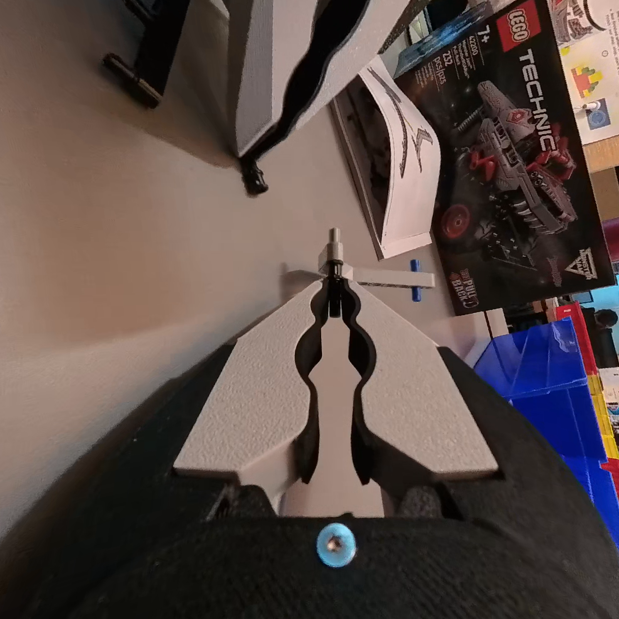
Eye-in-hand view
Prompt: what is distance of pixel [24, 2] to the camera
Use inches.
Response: 3.9

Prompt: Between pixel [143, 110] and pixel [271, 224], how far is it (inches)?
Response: 2.4

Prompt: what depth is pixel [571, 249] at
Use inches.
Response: 11.2

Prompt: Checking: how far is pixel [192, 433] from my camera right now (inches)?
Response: 2.8

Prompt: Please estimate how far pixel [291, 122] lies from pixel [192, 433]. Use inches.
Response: 4.7

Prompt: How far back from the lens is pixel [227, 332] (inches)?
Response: 5.0

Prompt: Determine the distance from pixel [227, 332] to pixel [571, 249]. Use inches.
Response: 12.6

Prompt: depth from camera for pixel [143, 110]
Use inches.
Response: 4.7

